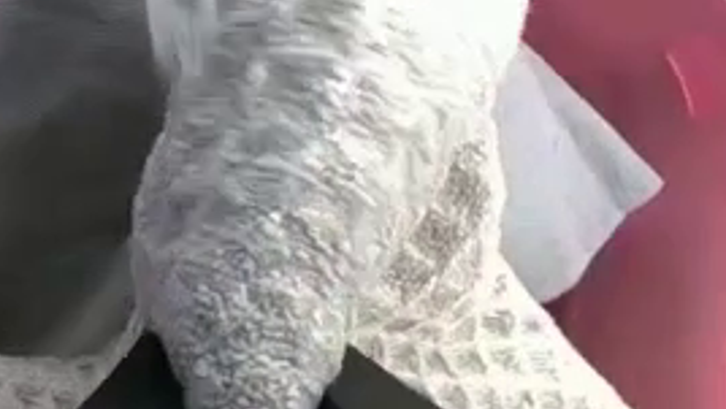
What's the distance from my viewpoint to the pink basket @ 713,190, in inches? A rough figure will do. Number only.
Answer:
9
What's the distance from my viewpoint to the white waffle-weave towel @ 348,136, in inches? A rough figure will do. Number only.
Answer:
3
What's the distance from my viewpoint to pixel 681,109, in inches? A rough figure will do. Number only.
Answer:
10
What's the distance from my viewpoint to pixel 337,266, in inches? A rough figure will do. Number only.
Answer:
3
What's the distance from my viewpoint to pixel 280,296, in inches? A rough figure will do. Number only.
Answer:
3
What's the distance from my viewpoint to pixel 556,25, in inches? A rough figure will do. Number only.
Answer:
9
